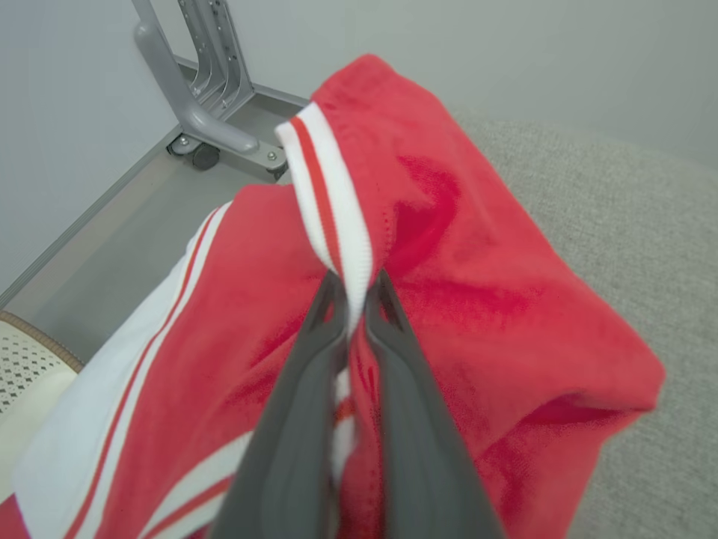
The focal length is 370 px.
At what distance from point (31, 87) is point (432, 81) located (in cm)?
52.7

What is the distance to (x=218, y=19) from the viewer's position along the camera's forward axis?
1.998 feet

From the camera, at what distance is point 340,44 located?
1.815 ft

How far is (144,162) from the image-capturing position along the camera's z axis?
60.4 centimetres

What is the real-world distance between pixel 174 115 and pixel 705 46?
73.6 cm

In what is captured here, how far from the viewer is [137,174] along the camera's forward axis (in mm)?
644

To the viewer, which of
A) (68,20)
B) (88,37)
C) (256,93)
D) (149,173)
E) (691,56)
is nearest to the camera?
(691,56)

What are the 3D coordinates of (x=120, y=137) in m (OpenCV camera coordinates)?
(-0.376, -0.209, 0.544)

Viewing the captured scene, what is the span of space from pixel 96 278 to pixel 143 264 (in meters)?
0.079

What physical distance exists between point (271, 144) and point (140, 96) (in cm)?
23.4

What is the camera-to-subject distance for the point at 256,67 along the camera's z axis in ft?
2.219

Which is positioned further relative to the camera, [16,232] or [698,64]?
[16,232]

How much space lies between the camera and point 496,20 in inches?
17.02

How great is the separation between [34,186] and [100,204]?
0.106 meters

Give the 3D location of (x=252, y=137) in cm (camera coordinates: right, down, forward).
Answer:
(-20.0, -24.9, 66.5)

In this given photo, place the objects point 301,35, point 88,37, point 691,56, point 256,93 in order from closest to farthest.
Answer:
point 691,56 → point 88,37 → point 301,35 → point 256,93

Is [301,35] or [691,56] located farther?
[301,35]

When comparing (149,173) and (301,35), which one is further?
(149,173)

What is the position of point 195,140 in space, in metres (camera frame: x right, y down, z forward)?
(-0.311, -0.246, 0.666)

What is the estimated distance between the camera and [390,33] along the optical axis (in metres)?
0.504

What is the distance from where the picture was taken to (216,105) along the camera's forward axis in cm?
69.7

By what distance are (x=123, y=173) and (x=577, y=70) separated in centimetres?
67.7

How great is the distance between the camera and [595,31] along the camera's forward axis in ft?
1.293
